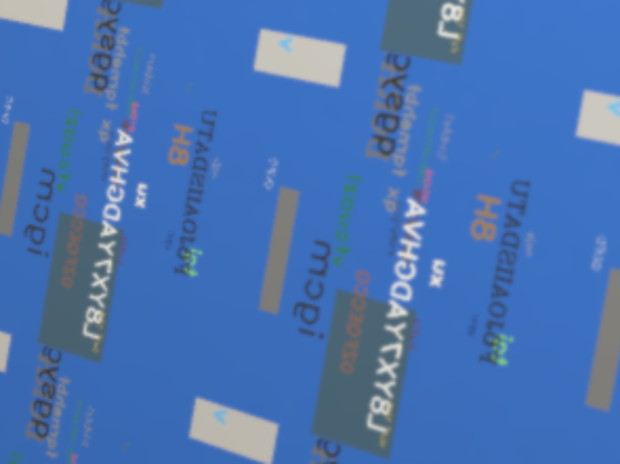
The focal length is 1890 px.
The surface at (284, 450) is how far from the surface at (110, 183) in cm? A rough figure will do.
6

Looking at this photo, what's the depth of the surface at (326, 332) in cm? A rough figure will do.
32

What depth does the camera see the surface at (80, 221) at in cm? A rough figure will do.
35

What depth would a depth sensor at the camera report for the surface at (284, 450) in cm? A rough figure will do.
32

